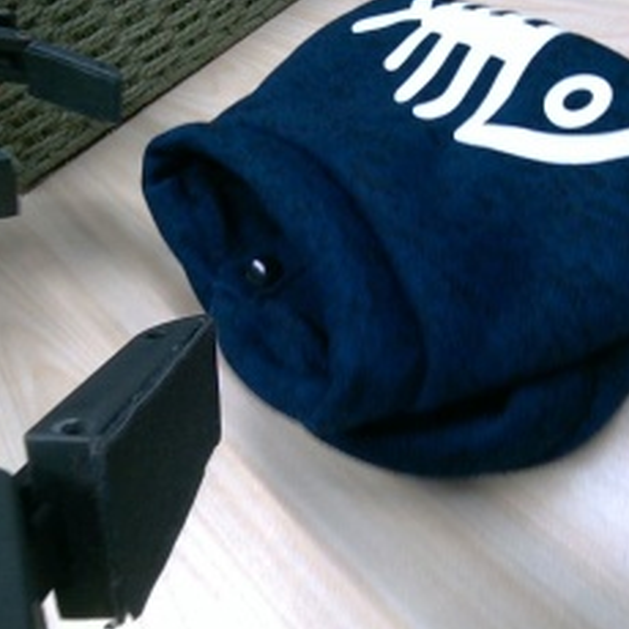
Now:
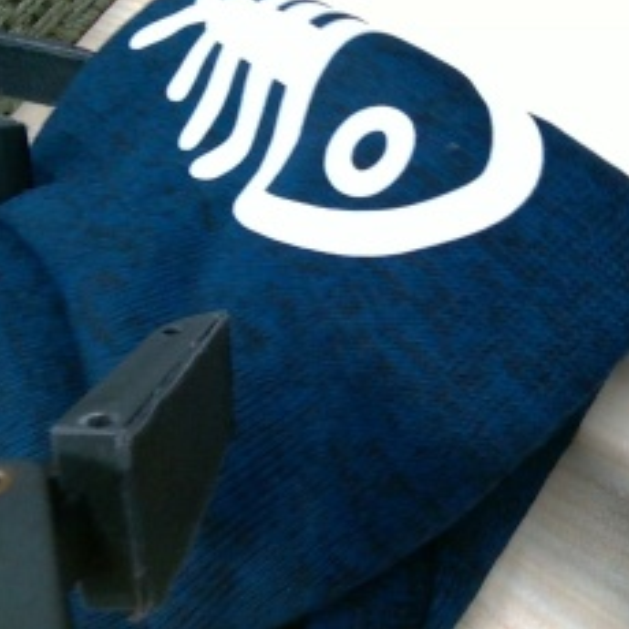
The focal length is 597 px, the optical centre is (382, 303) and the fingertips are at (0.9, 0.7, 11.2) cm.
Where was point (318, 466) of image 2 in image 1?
[537, 282]
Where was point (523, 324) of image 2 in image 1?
out of view
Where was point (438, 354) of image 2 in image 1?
out of view
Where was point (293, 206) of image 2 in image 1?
[514, 130]
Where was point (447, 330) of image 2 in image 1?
out of view
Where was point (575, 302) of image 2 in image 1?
out of view
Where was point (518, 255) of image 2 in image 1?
out of view
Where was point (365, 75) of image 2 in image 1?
[573, 55]
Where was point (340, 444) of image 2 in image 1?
[555, 269]
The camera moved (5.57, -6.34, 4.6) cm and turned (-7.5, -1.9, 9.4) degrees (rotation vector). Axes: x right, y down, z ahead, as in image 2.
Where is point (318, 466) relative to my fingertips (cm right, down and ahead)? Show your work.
In image 1: (537, 282)
Lens distortion: small
With the camera's turn undone = (537, 282) rotated by (7.5, 1.9, -9.4) degrees = (549, 175)
Disparity in y = 175 - 466 = -291 px
Pixels from centre = 175 - 303 = -128 px
Depth = (focal length · move down - pixels from centre · move ahead) / disparity = (597 · (-6.34) - (-128) · 4.6) / (-291) = (-3784.98 - (-588.8)) / (-291) = -3196.18 / (-291) = 11.0 cm
Right of the camera = (x - centre x) · depth / focal length = (318 - 382) · 11.0 / 597 = -1.2 cm
Down from the camera = (y - centre y) · depth / focal length = (466 - 303) · 11.0 / 597 = 3.0 cm
From the fingertips = (right, down, depth) - fingertips = (-1.2, 3.0, 11.0) - (0.9, 0.7, 11.2) = (-2.1, 2.3, -0.2) cm
Is that point where the fingertips would close? no
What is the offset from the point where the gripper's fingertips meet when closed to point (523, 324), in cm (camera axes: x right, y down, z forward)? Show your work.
In image 1: out of view, so can't triangulate
Depth ≈ 10.2 cm
Right of the camera = (x - centre x) · depth / focal length = (523 - 382) · 10.2 / 597 = 2.4 cm
Down from the camera = (y - centre y) · depth / focal length = (324 - 303) · 10.2 / 597 = 0.4 cm
From the fingertips = (right, down, depth) - fingertips = (2.4, 0.4, 10.2) - (0.9, 0.7, 11.2) = (1.5, -0.3, -1.0) cm
Is that point where the fingertips would close? yes
